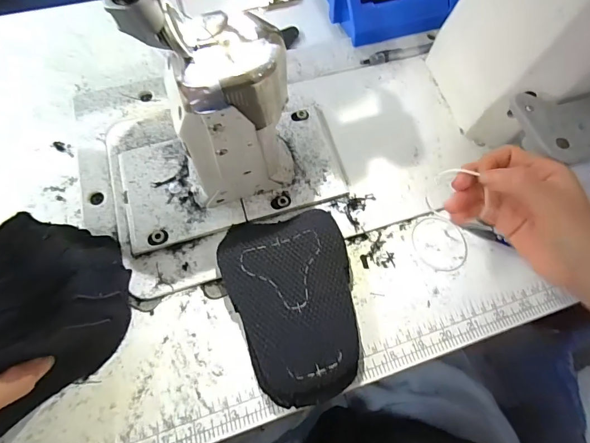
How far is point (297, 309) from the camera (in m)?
0.310
